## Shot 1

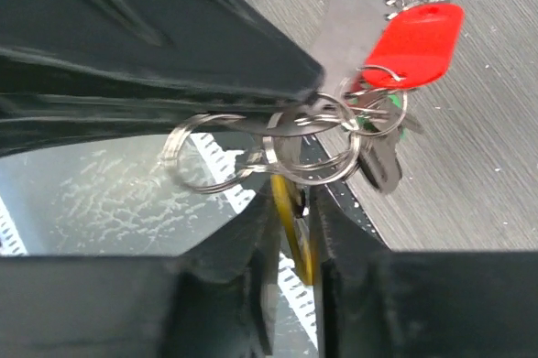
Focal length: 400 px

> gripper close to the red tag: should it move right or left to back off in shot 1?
Left
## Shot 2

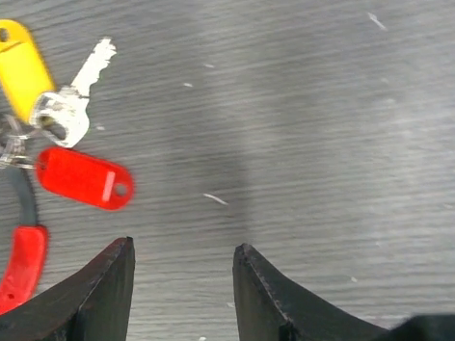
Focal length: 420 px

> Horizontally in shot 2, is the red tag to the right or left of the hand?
Left
